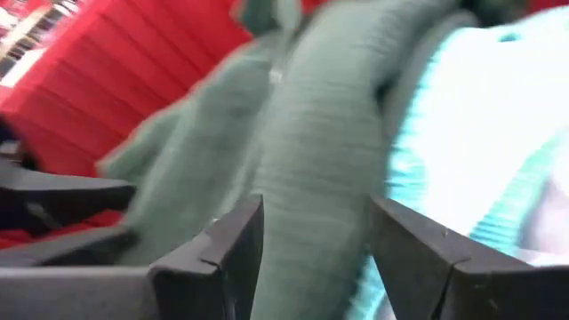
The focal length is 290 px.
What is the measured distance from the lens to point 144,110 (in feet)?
1.127

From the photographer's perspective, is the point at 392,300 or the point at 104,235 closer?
the point at 392,300

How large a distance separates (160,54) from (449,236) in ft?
1.203

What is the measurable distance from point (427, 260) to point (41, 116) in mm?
336

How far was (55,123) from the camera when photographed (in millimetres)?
277

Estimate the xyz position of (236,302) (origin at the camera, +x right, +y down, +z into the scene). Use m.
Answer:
(-0.012, 0.034, 0.069)

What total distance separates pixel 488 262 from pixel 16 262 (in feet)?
0.841

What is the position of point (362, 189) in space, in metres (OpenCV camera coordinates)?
(0.034, 0.013, 0.127)

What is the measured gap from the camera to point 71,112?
0.286 meters

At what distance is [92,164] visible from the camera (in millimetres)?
305

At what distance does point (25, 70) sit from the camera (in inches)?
10.10

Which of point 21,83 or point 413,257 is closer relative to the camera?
point 413,257

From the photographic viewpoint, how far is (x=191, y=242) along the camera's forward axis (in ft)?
0.218

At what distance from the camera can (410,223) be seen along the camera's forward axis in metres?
0.076

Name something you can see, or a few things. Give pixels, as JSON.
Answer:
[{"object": "light turquoise garment", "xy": [498, 133]}, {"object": "green shirt", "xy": [310, 160]}]

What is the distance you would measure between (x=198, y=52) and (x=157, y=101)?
0.280 feet

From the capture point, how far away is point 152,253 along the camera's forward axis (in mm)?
200

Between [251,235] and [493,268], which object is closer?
[493,268]
